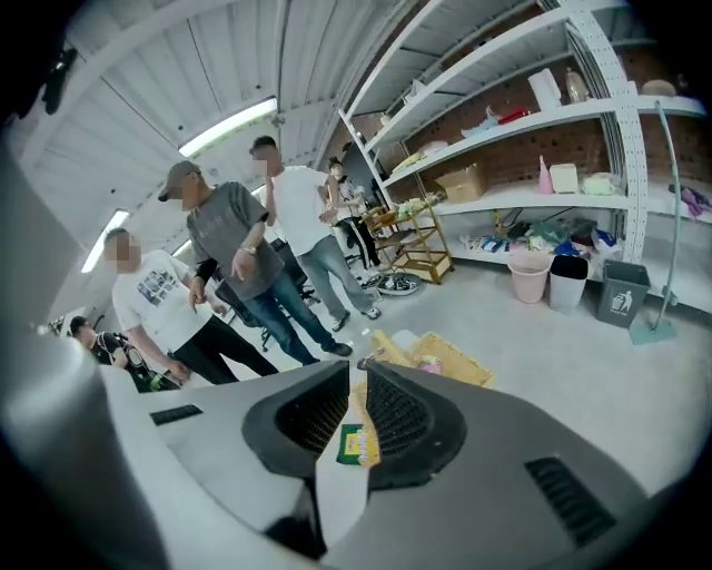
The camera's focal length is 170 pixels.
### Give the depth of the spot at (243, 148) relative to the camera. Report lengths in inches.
85.0in from the camera.

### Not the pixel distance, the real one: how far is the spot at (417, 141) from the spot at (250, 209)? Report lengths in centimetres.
Estimated: 193.7cm.

